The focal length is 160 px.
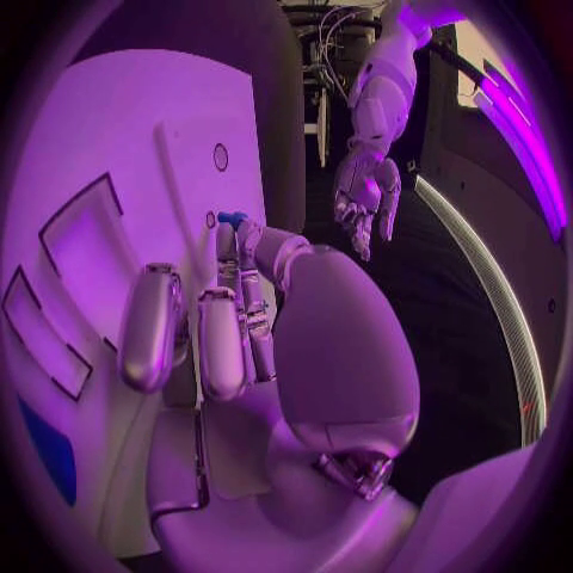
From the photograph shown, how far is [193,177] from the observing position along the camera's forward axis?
10.3cm

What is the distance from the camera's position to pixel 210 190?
4.87 inches

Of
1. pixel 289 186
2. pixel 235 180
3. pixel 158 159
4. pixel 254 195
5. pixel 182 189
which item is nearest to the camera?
pixel 158 159

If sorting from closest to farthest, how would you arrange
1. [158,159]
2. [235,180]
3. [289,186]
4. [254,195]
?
[158,159] < [235,180] < [254,195] < [289,186]

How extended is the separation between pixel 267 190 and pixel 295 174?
22.2 cm

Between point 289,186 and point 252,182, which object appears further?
point 289,186

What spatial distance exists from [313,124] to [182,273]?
152.7 centimetres

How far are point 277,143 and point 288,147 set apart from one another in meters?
0.08

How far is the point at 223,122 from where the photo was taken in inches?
4.72

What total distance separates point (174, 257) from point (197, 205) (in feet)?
0.12

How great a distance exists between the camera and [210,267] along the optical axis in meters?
0.14

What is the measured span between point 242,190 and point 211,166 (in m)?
0.06

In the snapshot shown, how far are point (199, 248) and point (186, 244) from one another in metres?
0.01

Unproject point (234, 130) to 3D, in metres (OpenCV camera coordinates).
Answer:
(-0.052, -0.136, 0.139)

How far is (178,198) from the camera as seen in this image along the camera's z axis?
95mm

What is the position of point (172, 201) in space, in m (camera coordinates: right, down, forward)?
(-0.079, -0.049, 0.093)

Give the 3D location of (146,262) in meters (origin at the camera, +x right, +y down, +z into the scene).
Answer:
(-0.088, -0.013, 0.081)

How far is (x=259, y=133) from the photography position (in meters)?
0.19

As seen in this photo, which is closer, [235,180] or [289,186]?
[235,180]

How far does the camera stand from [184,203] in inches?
3.93

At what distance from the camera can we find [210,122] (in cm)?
10.5

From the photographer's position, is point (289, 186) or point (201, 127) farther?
point (289, 186)

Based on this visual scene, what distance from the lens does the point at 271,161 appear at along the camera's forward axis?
0.25 metres
